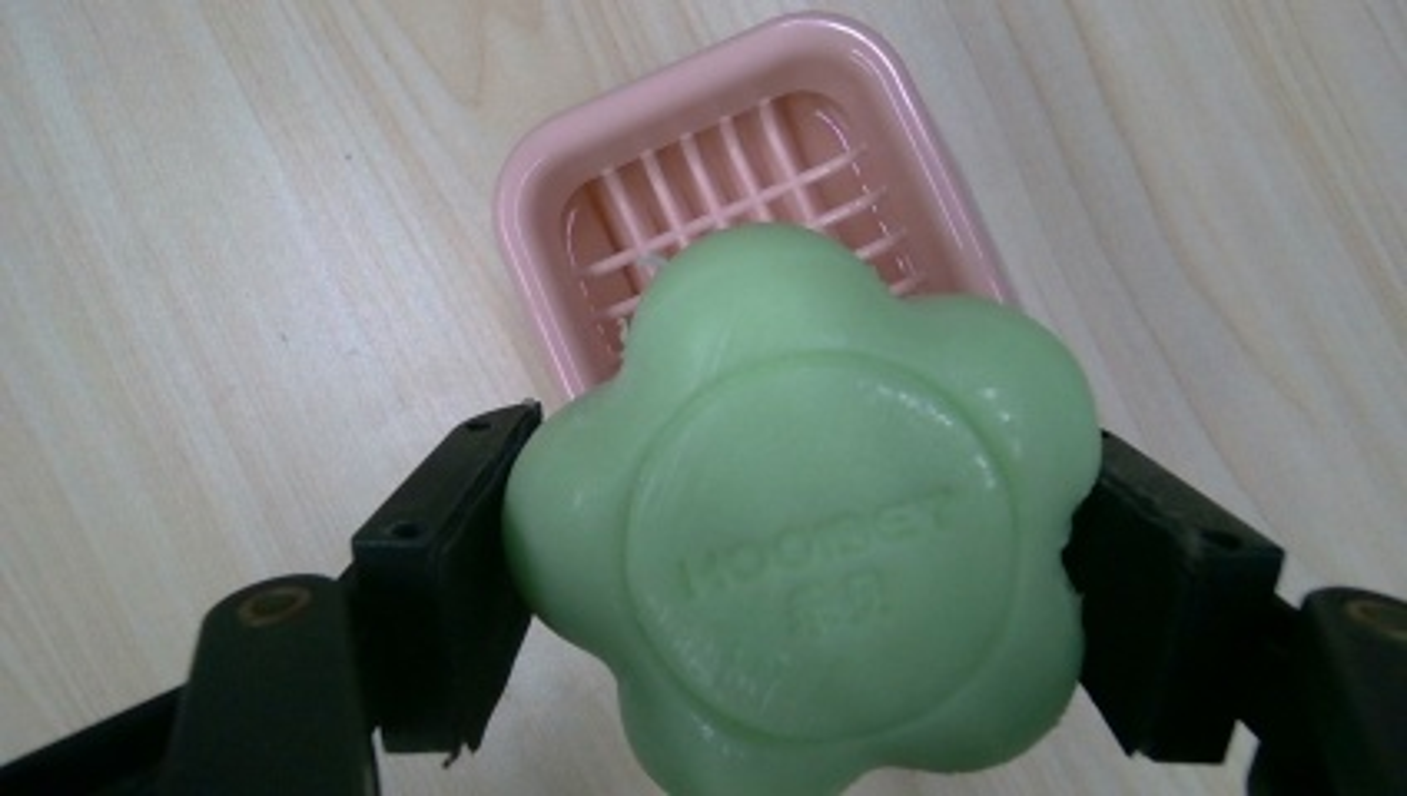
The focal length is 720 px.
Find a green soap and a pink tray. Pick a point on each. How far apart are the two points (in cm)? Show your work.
Green soap: pixel (804, 532), depth ≈ 6.8 cm
Pink tray: pixel (549, 184), depth ≈ 13.7 cm
Offset in the image plane ≈ 6.6 cm
Depth offset = 13.7 - 6.8 = 6.9 cm
Straight-line distance = √(offset in the image plane² + depth offset²) = √(6.6² + 6.9²) = 9.5 cm
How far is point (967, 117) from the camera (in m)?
0.164
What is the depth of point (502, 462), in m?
0.083
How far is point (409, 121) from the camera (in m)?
0.167
